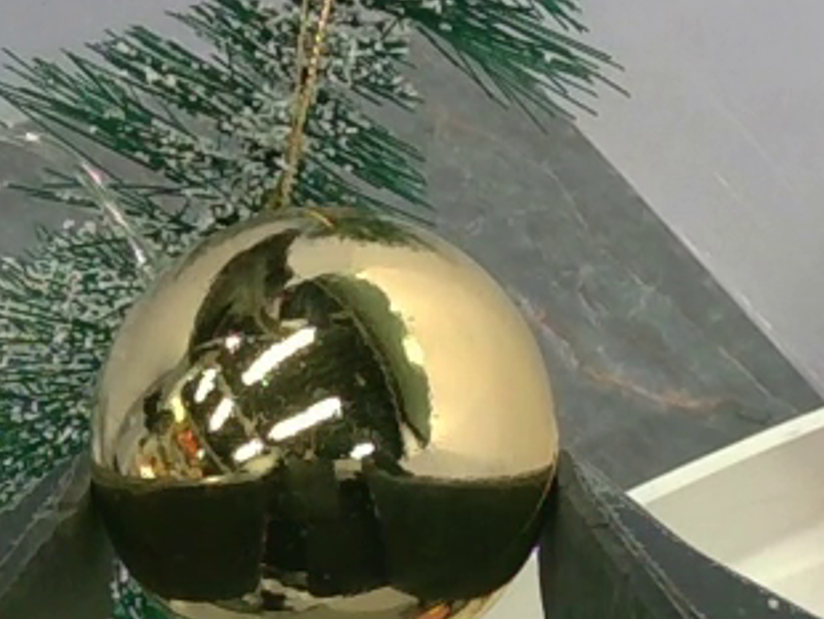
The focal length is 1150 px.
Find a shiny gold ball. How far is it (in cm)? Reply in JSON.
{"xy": [325, 410], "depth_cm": 12.4}
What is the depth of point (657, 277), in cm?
66.4
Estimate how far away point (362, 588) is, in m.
0.12
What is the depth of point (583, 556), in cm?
11.9
